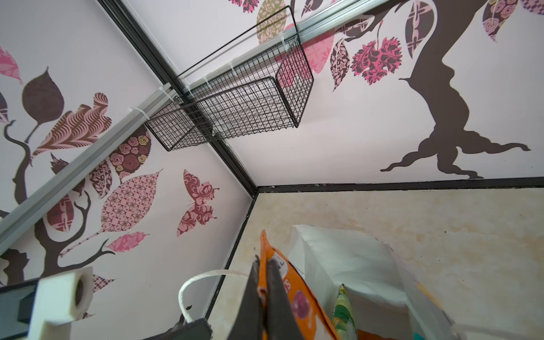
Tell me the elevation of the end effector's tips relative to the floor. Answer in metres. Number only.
0.39
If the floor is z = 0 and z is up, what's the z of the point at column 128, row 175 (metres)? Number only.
0.36
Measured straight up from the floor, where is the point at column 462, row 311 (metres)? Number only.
0.00
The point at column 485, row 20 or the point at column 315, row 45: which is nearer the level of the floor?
point at column 485, row 20
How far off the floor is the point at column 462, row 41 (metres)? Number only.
0.28
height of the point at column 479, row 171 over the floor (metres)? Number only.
0.00
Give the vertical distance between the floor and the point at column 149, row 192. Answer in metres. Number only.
0.30
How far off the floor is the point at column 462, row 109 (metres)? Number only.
0.16
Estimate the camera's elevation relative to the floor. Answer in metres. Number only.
0.48
